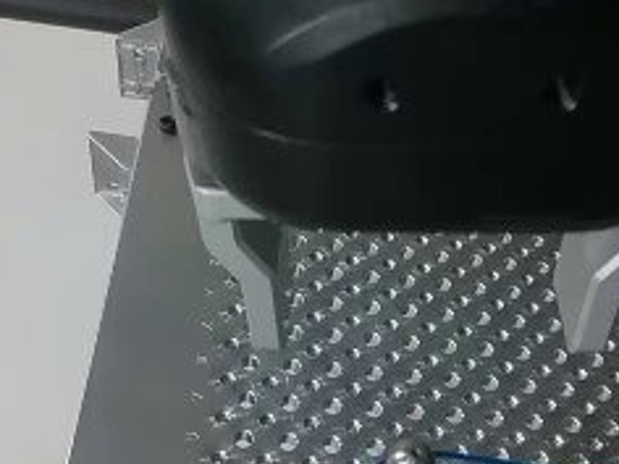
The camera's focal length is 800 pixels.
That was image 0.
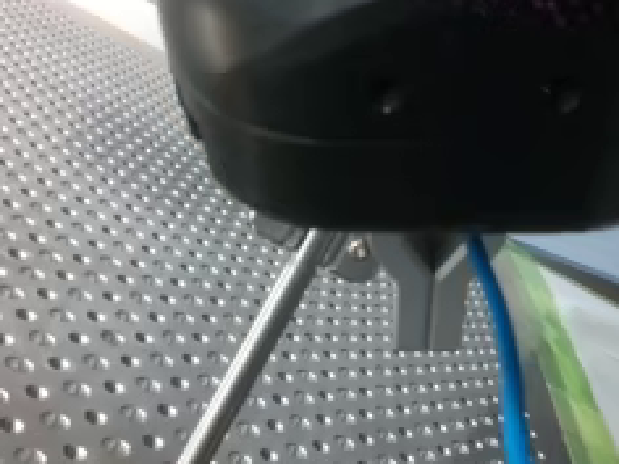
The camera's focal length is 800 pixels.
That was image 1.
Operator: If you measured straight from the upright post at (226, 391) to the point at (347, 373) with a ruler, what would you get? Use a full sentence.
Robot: The distance of the upright post at (226, 391) from the point at (347, 373) is about 187 mm.
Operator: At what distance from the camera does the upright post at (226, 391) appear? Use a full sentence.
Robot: The upright post at (226, 391) has a depth from the camera of 199 mm.
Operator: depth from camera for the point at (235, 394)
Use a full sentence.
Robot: The point at (235, 394) sits 198 mm from the camera.
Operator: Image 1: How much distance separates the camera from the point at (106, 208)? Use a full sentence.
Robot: The point at (106, 208) has a depth from the camera of 418 mm.
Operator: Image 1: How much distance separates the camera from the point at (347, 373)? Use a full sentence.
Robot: The scene depth at the point at (347, 373) is 380 mm.
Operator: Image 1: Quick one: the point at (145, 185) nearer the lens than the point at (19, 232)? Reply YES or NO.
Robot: NO
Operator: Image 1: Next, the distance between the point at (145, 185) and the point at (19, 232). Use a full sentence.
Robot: distance from the point at (145, 185) to the point at (19, 232) is roughly 127 mm
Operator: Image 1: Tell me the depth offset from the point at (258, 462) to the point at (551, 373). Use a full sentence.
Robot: The range offset of the point at (551, 373) beyond the point at (258, 462) is 232 mm.
